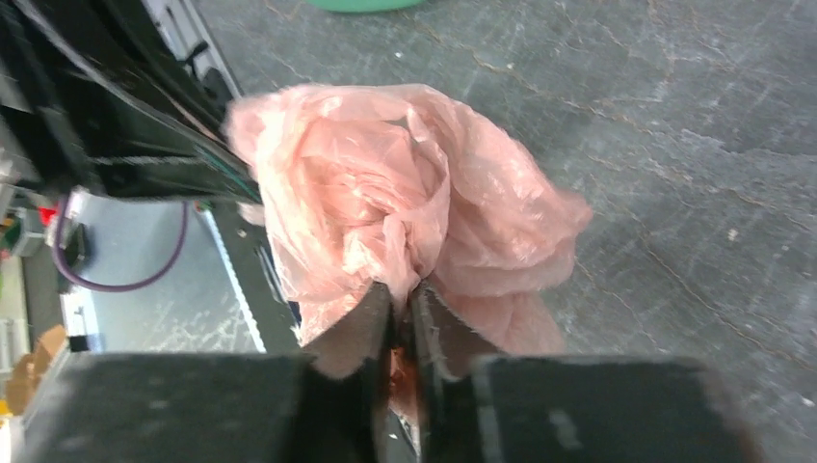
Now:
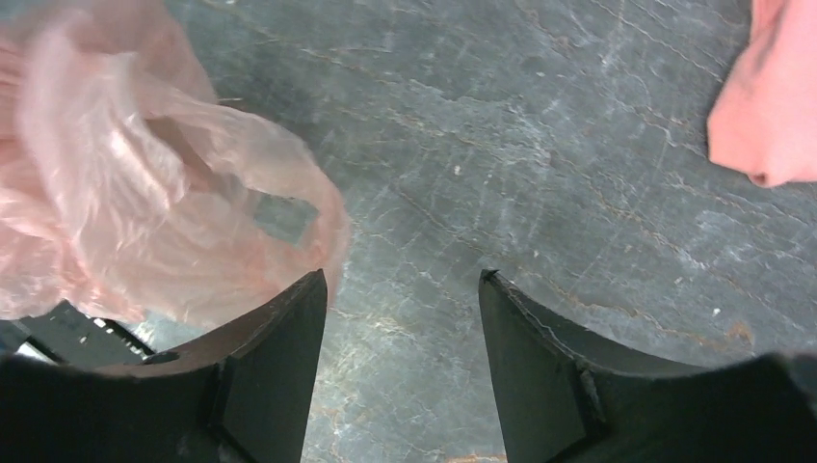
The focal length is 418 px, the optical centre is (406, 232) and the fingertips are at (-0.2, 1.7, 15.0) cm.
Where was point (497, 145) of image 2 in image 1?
[803, 209]
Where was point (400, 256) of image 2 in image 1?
[636, 322]
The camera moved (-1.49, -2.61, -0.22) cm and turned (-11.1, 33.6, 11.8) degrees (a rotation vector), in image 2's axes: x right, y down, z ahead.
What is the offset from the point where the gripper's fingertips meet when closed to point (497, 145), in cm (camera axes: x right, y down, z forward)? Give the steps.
In image 1: (803, 209)
Lens distortion: small
Without the rotation = (803, 209) rotated by (11.1, -33.6, -11.8) degrees = (470, 101)
Shift in y = 101 - 145 = -44 px
Pixels from centre = 101 - 232 = -131 px
Depth = (focal length * move down - pixels from centre * move ahead) / shift = (418 * (-2.61) - (-131) * (-0.22)) / (-44) = (-1090.98 - 28.82) / (-44) = -1119.8 / (-44) = 25.4 cm
Right of the camera = (x - centre x) * depth / focal length = (497 - 406) * 25.4 / 418 = 5.5 cm
Down from the camera = (y - centre y) * depth / focal length = (145 - 232) * 25.4 / 418 = -5.3 cm
From the fingertips = (right, down, depth) - fingertips = (5.5, -5.3, 25.4) - (-0.2, 1.7, 15.0) = (5.7, -7.0, 10.4) cm
If I closed now, would that point be between the fingertips? no
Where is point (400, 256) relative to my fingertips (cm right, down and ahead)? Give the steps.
In image 1: (636, 322)
Lens distortion: small
Without the rotation = (636, 322) rotated by (11.1, -33.6, -11.8) degrees = (374, 214)
Shift in y = 214 - 256 = -42 px
Pixels from centre = 214 - 232 = -18 px
Depth = (focal length * move down - pixels from centre * move ahead) / shift = (418 * (-2.61) - (-18) * (-0.22)) / (-42) = (-1090.98 - 3.96) / (-42) = -1094.94 / (-42) = 26.1 cm
Right of the camera = (x - centre x) * depth / focal length = (400 - 406) * 26.1 / 418 = -0.4 cm
Down from the camera = (y - centre y) * depth / focal length = (256 - 232) * 26.1 / 418 = 1.5 cm
From the fingertips = (right, down, depth) - fingertips = (-0.4, 1.5, 26.1) - (-0.2, 1.7, 15.0) = (-0.2, -0.2, 11.1) cm
If I closed now, would that point be between the fingertips? no
